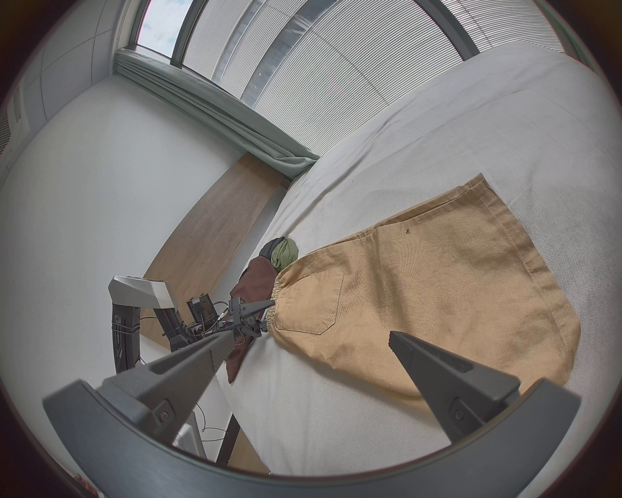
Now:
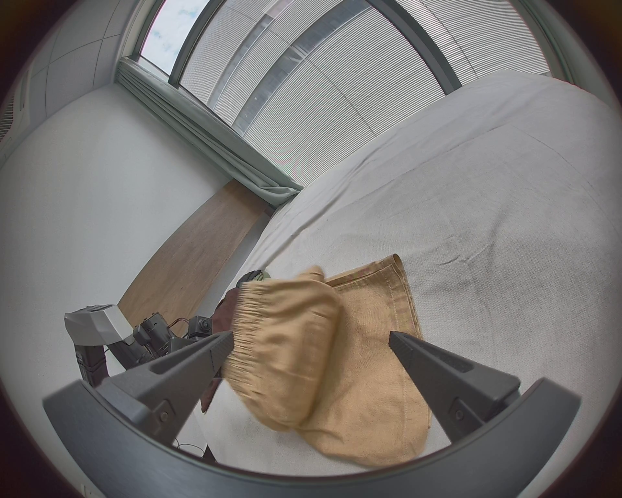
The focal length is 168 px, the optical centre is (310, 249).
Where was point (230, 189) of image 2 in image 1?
[244, 162]
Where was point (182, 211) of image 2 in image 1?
[197, 187]
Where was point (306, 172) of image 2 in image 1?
[321, 143]
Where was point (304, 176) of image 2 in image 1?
[318, 146]
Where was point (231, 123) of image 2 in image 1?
[239, 97]
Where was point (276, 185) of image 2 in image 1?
[291, 156]
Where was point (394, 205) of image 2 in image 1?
[426, 159]
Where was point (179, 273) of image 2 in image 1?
[200, 248]
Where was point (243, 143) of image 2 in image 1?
[255, 114]
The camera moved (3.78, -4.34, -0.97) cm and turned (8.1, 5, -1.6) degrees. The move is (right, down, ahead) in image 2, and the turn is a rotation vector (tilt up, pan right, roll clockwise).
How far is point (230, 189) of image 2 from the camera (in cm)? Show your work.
In image 1: (244, 162)
Lens distortion: too large to triangulate
Depth by eye ≈ 123.8 cm
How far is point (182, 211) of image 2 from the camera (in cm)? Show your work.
In image 1: (197, 187)
Lens distortion: too large to triangulate
Depth by eye ≈ 96.4 cm
